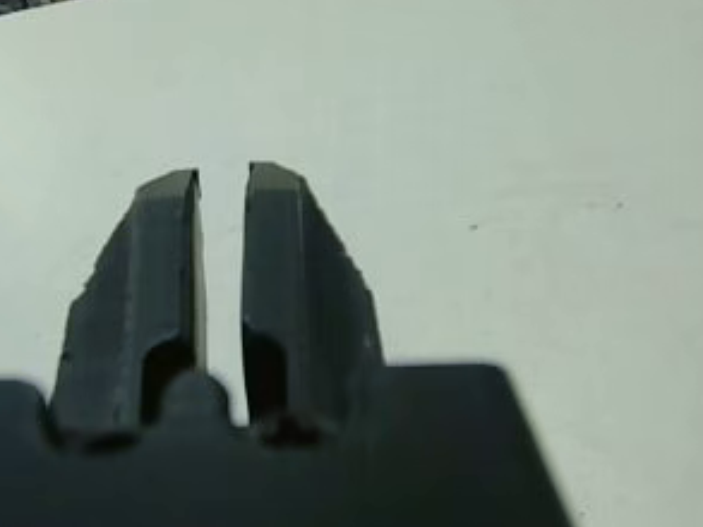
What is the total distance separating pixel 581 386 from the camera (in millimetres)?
206

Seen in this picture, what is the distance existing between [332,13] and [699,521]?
35.1 cm

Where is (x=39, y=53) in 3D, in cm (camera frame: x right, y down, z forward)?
(-22.8, -15.5, 48.8)

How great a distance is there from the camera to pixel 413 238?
262mm

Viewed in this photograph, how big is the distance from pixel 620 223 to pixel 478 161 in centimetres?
6.1

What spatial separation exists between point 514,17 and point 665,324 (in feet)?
0.740

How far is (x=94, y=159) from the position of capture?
346 mm

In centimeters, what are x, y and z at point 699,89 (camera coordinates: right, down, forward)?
(13.5, -7.0, 30.8)

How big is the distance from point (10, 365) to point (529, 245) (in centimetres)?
18.3

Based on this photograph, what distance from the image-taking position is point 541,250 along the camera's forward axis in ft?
0.815

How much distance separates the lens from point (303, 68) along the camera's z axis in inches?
15.18

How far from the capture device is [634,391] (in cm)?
20.3

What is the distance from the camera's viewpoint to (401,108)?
0.336 metres

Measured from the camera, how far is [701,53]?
12.99 inches

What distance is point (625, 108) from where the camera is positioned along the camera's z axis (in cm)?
30.6

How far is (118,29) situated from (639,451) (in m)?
0.447

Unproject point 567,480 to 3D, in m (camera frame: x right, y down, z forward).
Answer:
(0.050, 0.051, 0.186)

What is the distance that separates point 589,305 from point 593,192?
5.6 centimetres
